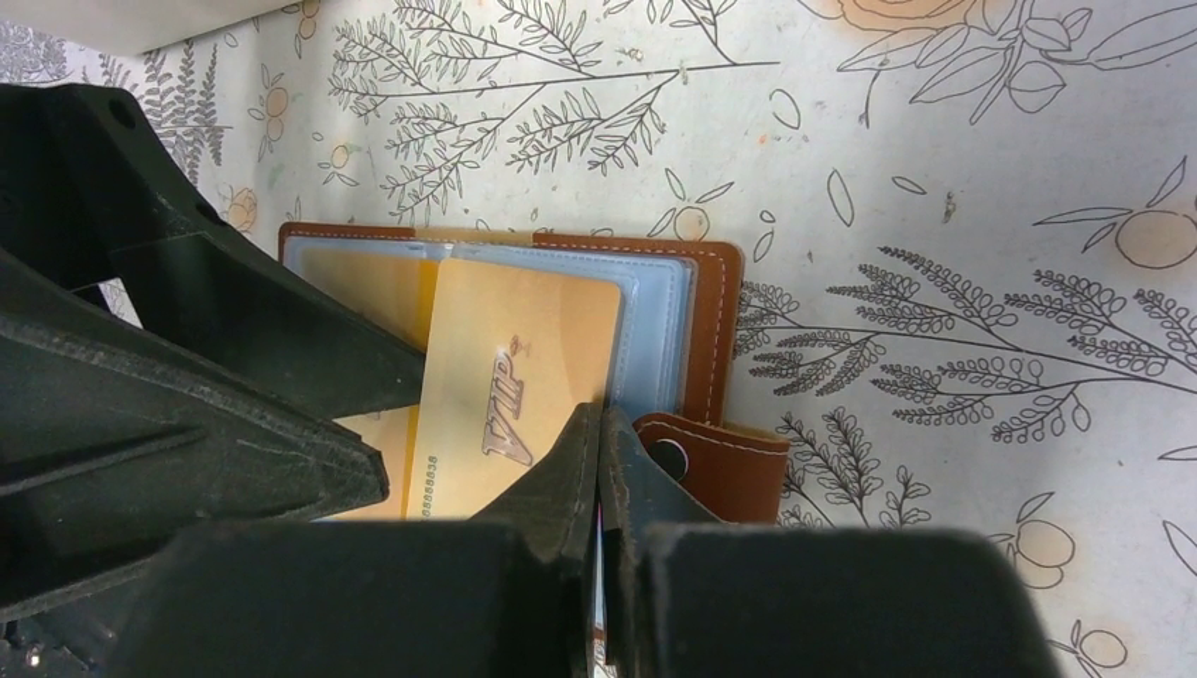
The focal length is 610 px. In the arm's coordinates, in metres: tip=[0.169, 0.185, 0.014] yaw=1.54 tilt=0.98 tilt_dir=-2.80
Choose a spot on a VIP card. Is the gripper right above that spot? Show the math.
VIP card: pixel (515, 390)
Spot straight below the gripper: (622, 416)
Offset right in the picture ≈ -0.025 m
Offset up in the picture ≈ 0.006 m
Picture right, in the arm's axes = (cos(yaw), sin(yaw)) = (cos(1.54), sin(1.54)) = (0.031, 1.000)
Picture up, in the arm's axes = (-sin(yaw), cos(yaw)) = (-1.000, 0.031)
Move = offset right · picture right + offset up · picture up = -0.025 · (0.031, 1.000) + 0.006 · (-1.000, 0.031) = (-0.007, -0.025) m
Target = tip + move = (0.169, 0.185) + (-0.007, -0.025) = (0.162, 0.160) m
Distance to move = √((-0.007)² + (-0.025)²) = 0.026 m
Lined up (within 0.02 m)? 0.026 ≥ 0.02, so no
